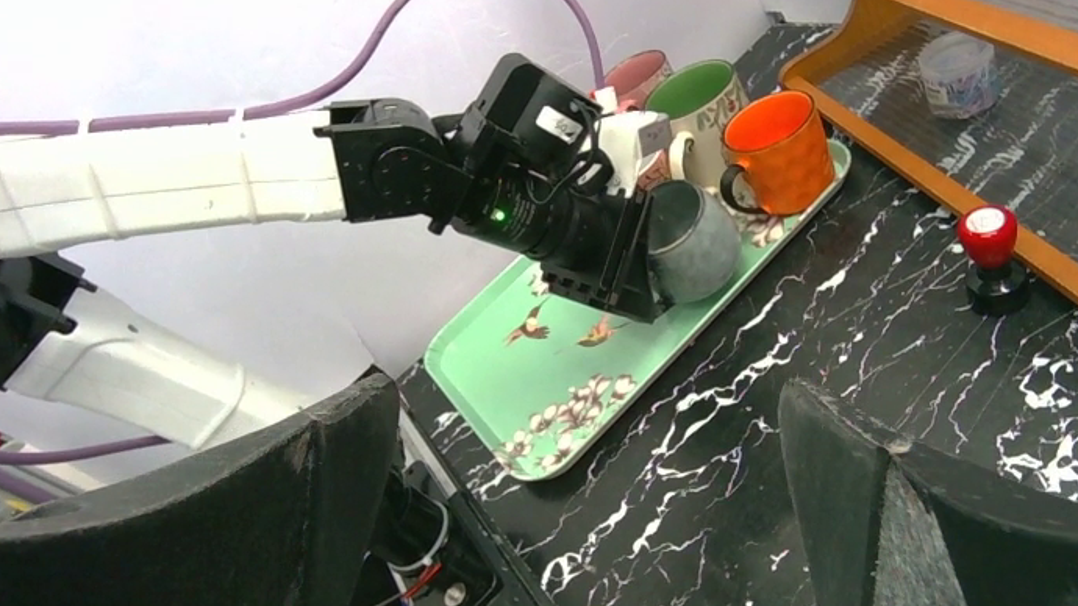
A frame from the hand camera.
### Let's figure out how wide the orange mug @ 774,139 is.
9.5 centimeters.

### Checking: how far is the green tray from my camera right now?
69.0 centimeters.

